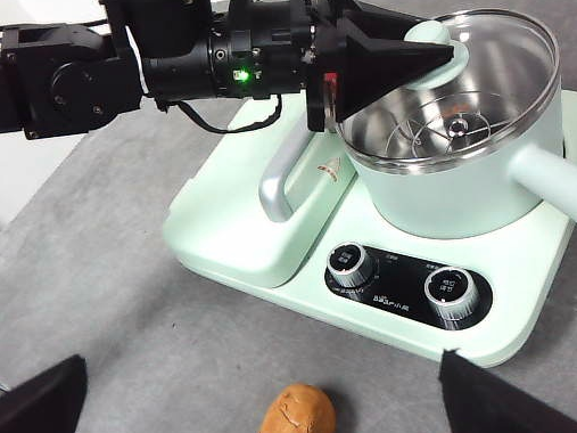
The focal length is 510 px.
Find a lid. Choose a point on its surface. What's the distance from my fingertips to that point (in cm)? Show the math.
Where the fingertips would meet: pixel (267, 370), depth ≈ 12.3 cm
Lid: pixel (417, 131), depth ≈ 37.9 cm
Forward = object depth - fingertip depth = 37.9 - 12.3 = 25.6 cm
Right of the fingertips ≈ 11.2 cm
Down from the fingertips ≈ -11.4 cm
Straight-line distance = √(forward² + right² + down²) = √(25.6² + 11.2² + (-11.4)²) = 30.2 cm
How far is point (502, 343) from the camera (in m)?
0.336
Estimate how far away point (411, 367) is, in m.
0.412
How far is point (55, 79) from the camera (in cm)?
31.4
